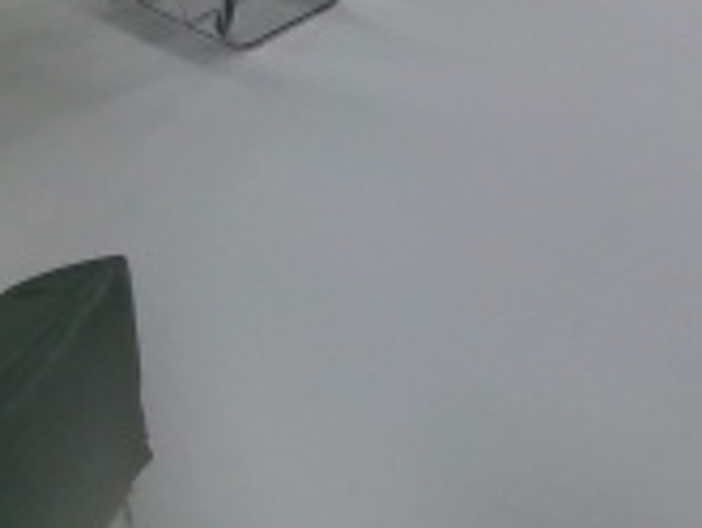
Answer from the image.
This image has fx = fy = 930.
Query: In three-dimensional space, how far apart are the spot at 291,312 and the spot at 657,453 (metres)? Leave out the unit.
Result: 0.111
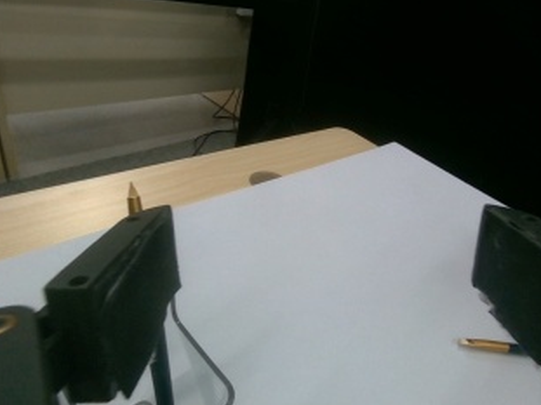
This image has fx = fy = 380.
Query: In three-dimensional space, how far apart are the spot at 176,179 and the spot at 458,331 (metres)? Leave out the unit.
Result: 0.314
